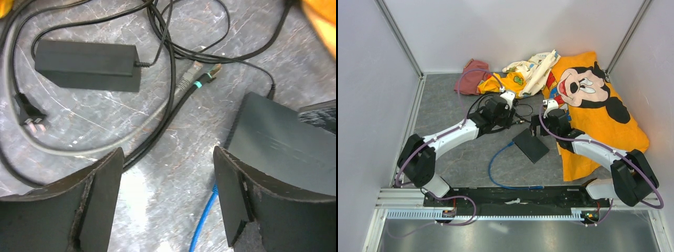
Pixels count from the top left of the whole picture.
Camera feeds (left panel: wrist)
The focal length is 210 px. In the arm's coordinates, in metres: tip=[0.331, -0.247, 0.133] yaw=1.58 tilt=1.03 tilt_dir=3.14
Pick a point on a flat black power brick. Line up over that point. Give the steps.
Flat black power brick: at (84, 65)
Going straight down, the gripper lands at: (168, 154)
Error right in the image ≈ -0.088 m
Error up in the image ≈ 0.092 m
Image right, in the arm's axes = (cos(yaw), sin(yaw)) = (cos(1.58), sin(1.58)) = (-0.009, 1.000)
Image up, in the arm's axes = (-sin(yaw), cos(yaw)) = (-1.000, -0.009)
Move = error right × image right + error up × image up = -0.088 × (-0.009, 1.000) + 0.092 × (-1.000, -0.009) = (-0.091, -0.089) m
New position = tip + move = (0.331, -0.247) + (-0.091, -0.089) = (0.240, -0.336) m
Length of the move = √((-0.091)² + (-0.089)²) = 0.127 m
Already lined up (within 0.02 m)? 0.127 ≥ 0.02, so no
